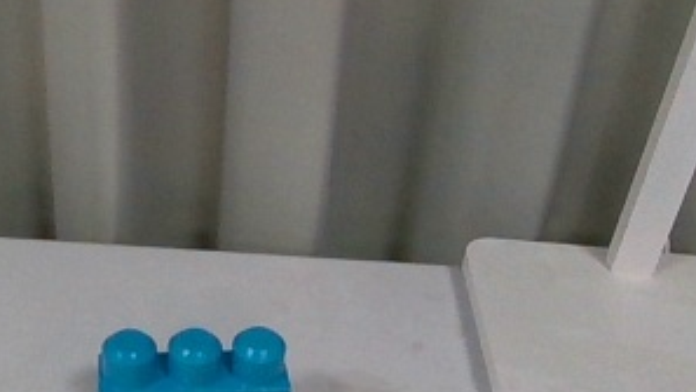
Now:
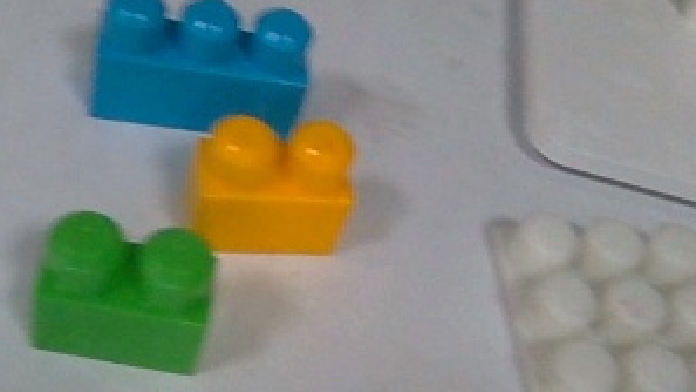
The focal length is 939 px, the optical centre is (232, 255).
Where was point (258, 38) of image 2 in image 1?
[239, 356]
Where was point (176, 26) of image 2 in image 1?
[166, 358]
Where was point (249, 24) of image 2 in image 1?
[230, 344]
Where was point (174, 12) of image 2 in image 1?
[162, 346]
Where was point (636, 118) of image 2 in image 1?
[589, 365]
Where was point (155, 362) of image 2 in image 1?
out of view
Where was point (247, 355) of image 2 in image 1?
out of view
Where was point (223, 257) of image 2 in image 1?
out of view
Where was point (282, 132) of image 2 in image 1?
out of view
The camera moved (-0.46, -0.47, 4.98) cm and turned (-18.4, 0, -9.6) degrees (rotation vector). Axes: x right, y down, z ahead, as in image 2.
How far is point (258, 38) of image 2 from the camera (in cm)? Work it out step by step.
Same point in image 1: (239, 356)
Lens distortion: small
With the camera's turn undone = (239, 356) rotated by (18.4, 0, 9.6) degrees = (248, 52)
Shift in y = 52 - 38 = 14 px
Pixels from centre = 52 - 255 = -203 px
Depth = (focal length * move down - pixels from centre * move ahead) / shift = (939 * (-0.47) - (-203) * 4.98) / 14 = (-441.33 - (-1010.94)) / 14 = 569.61 / 14 = 40.7 cm
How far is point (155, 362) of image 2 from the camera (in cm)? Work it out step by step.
Same point in image 1: out of view, so can't triangulate
Estimated depth ≈ 35.6 cm
